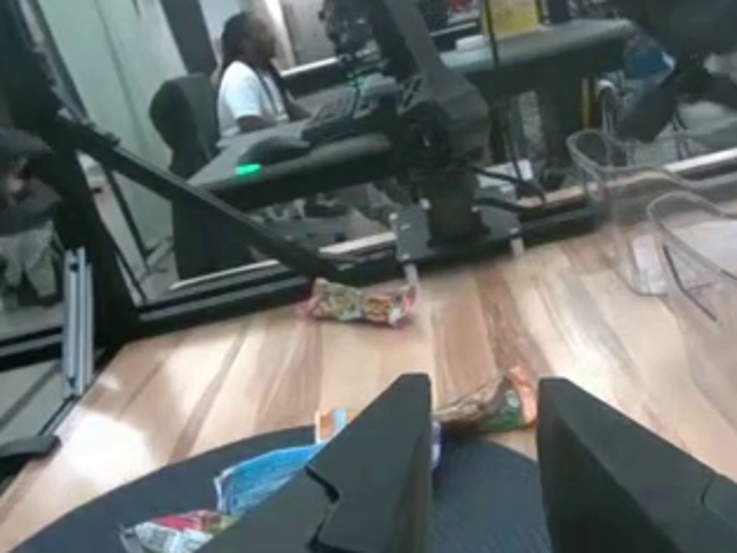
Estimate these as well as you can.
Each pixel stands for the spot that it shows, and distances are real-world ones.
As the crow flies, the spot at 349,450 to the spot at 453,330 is 54.6 centimetres.
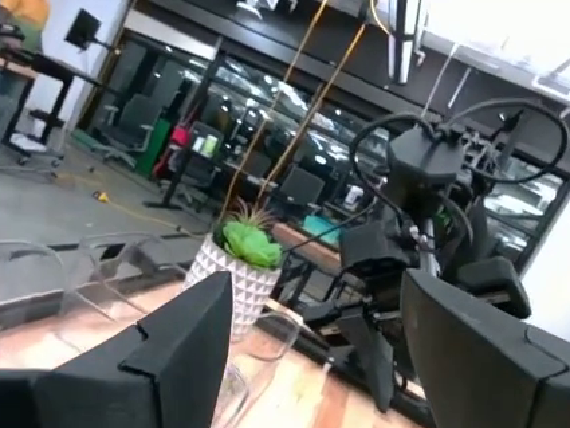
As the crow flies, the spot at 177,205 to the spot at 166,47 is 192.8 centimetres.
